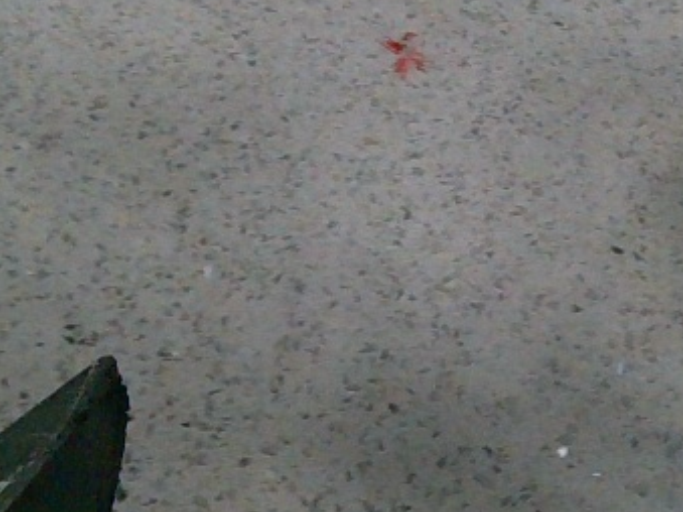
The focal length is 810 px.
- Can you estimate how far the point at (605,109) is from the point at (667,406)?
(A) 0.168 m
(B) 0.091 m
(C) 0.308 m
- (B) 0.091 m
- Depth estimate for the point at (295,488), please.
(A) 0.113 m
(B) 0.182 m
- (B) 0.182 m
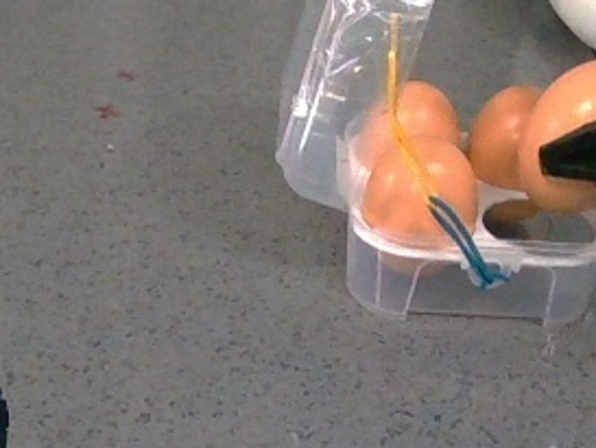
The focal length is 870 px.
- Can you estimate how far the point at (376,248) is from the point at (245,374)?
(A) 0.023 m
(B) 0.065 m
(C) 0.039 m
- (B) 0.065 m
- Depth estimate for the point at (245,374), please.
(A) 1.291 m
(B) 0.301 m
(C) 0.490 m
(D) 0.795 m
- (B) 0.301 m
